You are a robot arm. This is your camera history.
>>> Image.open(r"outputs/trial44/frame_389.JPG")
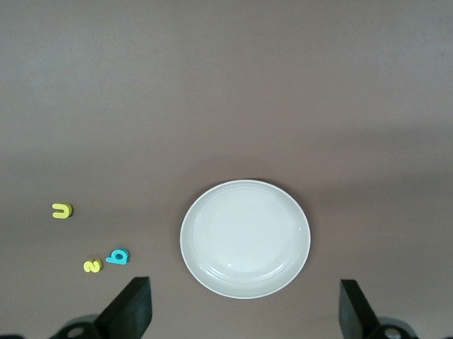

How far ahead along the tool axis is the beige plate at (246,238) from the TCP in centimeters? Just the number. 34.3
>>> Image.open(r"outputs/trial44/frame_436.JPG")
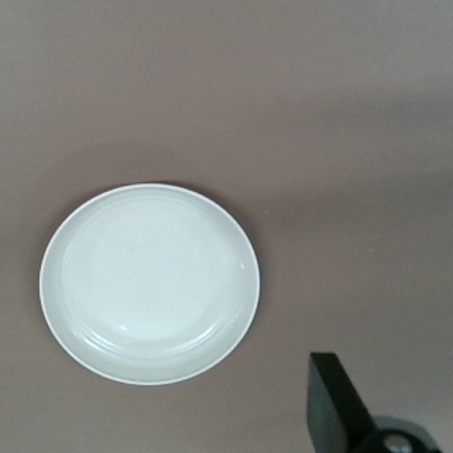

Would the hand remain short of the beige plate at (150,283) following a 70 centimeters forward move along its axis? No
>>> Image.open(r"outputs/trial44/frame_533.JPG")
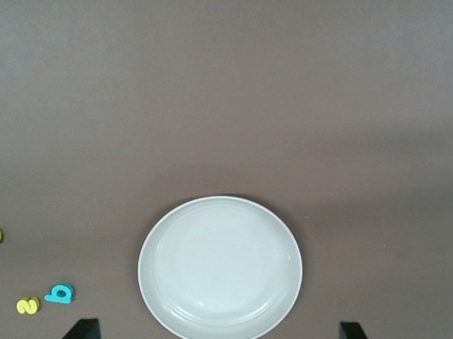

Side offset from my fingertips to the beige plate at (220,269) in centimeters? 2.3 left
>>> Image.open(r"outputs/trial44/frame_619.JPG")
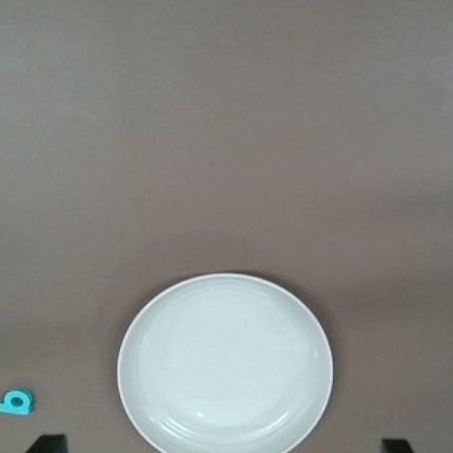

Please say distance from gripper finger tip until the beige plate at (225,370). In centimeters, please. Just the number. 35.5
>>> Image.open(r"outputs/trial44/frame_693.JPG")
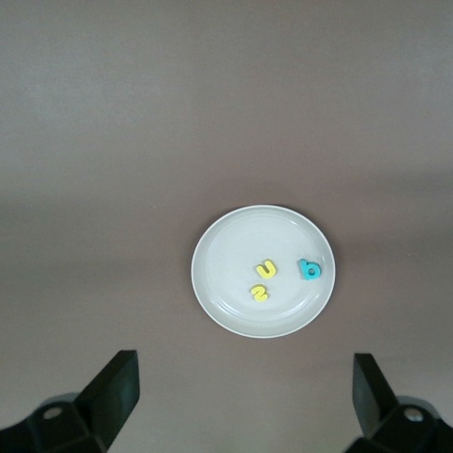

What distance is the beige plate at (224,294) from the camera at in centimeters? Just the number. 53.2
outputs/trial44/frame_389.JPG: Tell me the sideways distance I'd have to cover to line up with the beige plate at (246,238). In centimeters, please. 2.3 left
